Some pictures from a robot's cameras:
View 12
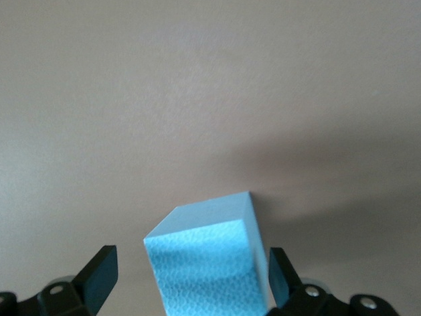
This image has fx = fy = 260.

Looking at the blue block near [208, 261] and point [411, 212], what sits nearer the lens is the blue block near [208, 261].
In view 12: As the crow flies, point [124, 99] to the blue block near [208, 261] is 5 in.
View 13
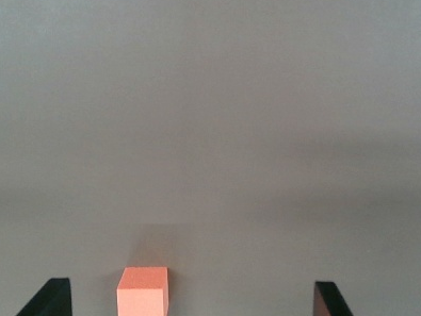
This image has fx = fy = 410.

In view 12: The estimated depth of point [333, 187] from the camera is 7 in.
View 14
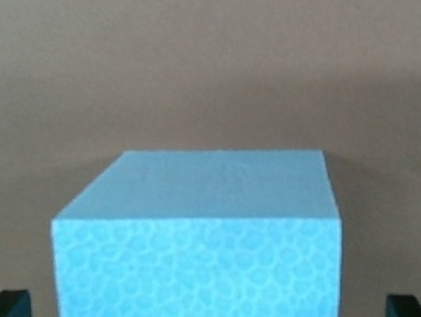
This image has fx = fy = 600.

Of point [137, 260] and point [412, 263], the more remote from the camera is point [412, 263].
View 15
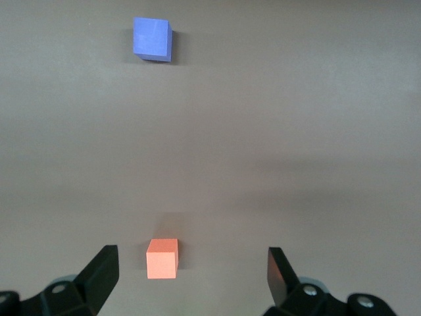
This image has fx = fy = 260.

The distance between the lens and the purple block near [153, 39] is 18 in.
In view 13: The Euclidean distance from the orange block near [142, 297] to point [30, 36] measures 14 in.
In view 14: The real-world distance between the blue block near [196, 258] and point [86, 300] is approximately 1 in.
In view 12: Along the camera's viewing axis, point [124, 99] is 8 in out.
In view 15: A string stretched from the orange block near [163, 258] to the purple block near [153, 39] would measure 17 in.
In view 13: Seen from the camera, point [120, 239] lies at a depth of 23 in.
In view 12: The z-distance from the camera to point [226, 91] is 7 in.
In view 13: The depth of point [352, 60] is 21 in.
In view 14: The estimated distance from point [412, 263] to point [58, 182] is 4 in.
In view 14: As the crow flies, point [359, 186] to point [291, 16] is 2 in.
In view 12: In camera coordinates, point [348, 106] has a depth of 7 in.
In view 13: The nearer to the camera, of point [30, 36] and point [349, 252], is point [30, 36].
